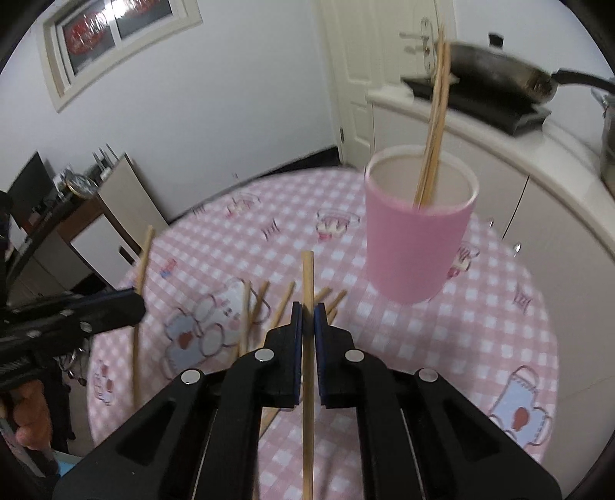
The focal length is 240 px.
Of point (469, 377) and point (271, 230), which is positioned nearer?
point (469, 377)

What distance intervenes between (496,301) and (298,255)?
8.44 inches

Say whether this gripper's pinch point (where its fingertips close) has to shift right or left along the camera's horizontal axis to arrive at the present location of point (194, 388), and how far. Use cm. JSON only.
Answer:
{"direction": "left", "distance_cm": 3.4}

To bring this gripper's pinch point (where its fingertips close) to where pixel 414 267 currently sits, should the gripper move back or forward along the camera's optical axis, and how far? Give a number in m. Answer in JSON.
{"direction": "forward", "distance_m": 0.027}

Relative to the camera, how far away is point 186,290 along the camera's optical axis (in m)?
0.256

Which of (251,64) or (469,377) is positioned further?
(251,64)

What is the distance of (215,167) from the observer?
4.702 feet

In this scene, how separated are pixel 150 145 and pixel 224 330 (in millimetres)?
1454

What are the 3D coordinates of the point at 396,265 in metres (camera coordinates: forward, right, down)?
(0.164, 0.066, 0.011)

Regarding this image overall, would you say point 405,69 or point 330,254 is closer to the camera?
point 330,254

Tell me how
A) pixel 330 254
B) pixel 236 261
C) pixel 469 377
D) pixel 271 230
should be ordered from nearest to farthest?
pixel 469 377 < pixel 330 254 < pixel 236 261 < pixel 271 230

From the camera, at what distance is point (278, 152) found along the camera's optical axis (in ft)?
5.116

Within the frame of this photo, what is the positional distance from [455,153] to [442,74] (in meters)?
0.250

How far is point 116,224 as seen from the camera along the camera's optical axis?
76.4cm

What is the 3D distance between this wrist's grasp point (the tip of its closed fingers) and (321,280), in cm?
10.3

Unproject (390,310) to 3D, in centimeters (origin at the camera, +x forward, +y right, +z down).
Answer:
(19.5, 7.4, 5.2)

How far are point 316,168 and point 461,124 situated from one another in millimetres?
1532

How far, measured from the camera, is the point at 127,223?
2.822ft

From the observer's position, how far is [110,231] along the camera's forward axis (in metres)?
0.766

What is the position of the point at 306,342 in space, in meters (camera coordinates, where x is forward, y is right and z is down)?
(0.116, 0.000, 0.047)

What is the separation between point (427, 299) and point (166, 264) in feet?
1.062

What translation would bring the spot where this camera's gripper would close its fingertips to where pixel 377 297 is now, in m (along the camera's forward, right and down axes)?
(0.078, 0.064, 0.006)

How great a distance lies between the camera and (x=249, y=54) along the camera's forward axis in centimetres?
102.0

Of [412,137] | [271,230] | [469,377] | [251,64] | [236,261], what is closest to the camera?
[469,377]

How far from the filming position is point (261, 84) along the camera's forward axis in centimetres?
118.8

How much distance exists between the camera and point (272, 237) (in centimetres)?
28.6

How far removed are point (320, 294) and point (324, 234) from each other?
8.0 centimetres
